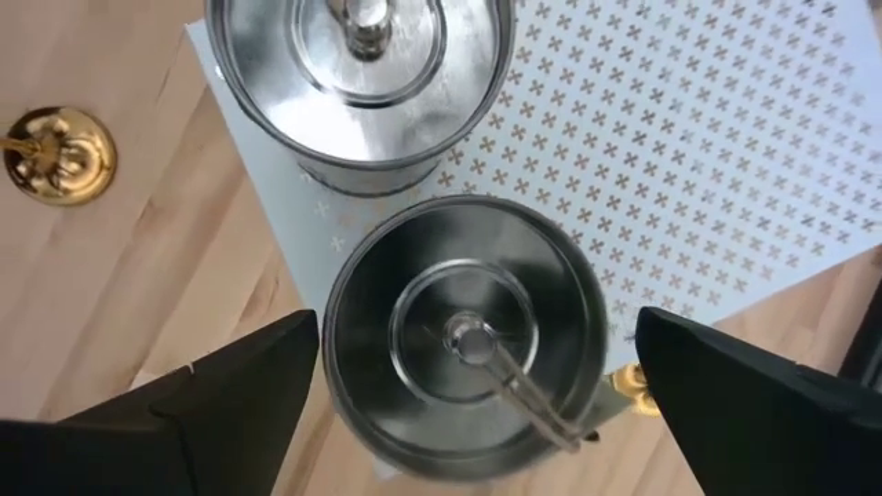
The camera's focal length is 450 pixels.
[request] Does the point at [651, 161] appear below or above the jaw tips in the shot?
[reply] Above.
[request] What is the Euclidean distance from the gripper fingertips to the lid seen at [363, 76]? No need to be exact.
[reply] 7cm.
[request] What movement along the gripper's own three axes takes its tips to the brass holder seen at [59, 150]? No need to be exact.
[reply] 26cm left; 1cm up; 20cm forward.
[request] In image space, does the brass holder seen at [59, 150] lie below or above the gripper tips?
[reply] Above.
